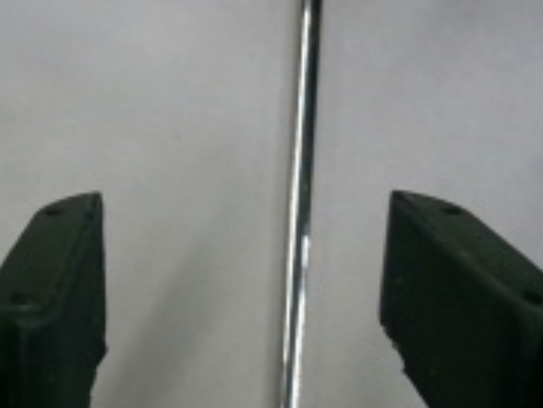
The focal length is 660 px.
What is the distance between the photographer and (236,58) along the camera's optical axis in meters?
0.173

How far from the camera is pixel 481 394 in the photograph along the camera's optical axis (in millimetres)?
81

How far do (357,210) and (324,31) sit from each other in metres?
0.051

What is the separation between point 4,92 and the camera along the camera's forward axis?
0.508ft

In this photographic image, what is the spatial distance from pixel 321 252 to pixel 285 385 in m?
0.033

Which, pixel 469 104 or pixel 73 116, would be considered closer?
pixel 73 116

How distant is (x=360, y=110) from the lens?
6.95 inches

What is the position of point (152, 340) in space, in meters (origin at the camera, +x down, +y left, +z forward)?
(0.031, 0.027, 0.145)

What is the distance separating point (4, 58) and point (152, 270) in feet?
0.216

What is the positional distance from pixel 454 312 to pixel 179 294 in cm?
7.8

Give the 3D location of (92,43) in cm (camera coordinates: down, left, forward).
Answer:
(-4.2, 4.7, 16.5)

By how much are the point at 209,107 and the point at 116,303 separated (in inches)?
2.18

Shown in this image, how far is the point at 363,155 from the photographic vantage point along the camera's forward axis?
0.172 m

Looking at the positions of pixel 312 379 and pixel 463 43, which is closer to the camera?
pixel 312 379

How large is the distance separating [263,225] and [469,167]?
0.058 meters

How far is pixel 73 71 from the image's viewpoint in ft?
0.529

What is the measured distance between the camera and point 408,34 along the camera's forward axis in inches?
7.39

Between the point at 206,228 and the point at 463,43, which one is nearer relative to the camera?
the point at 206,228

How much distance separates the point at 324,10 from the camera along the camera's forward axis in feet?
0.604

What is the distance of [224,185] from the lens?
161 millimetres

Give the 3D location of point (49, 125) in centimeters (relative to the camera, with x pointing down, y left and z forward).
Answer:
(-1.9, 5.5, 15.5)
